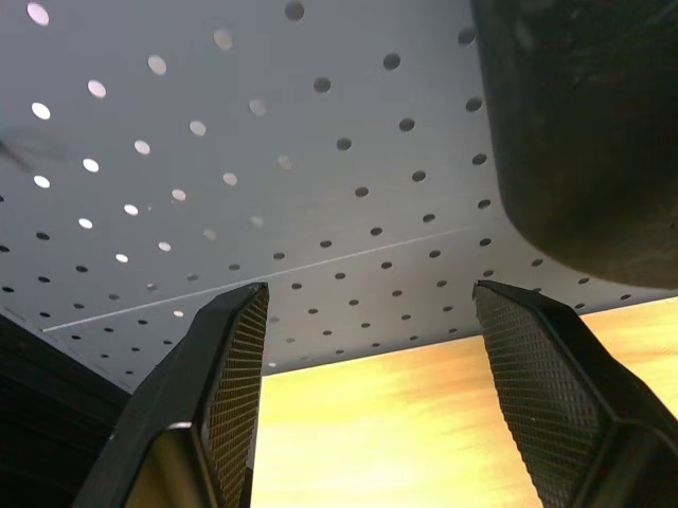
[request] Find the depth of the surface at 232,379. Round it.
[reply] 3 inches.
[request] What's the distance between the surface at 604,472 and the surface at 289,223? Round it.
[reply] 6 inches or so.
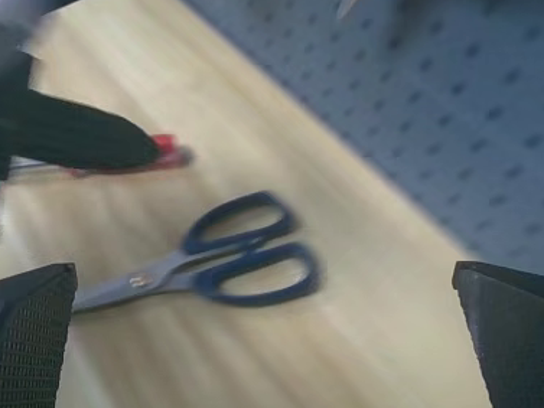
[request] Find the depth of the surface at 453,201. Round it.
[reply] 14 inches.
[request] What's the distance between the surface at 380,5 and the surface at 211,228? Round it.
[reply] 7 inches or so.
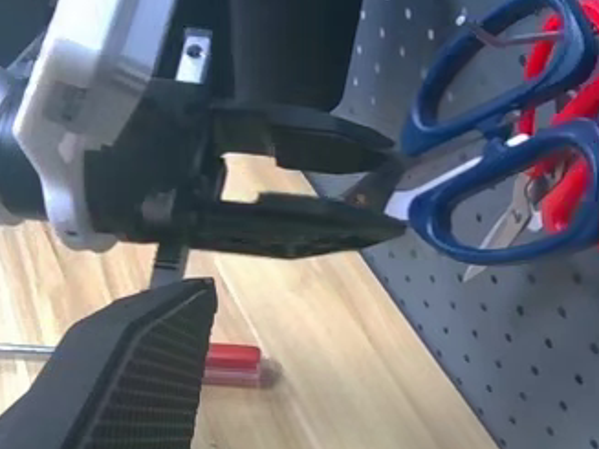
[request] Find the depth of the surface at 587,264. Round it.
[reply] 12 inches.
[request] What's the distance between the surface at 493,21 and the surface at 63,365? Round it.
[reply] 8 inches or so.
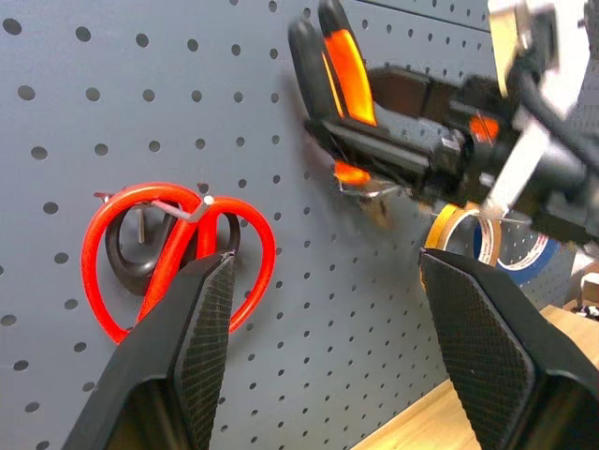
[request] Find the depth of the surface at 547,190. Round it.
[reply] 6 inches.
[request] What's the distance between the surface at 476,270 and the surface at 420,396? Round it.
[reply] 15 inches or so.
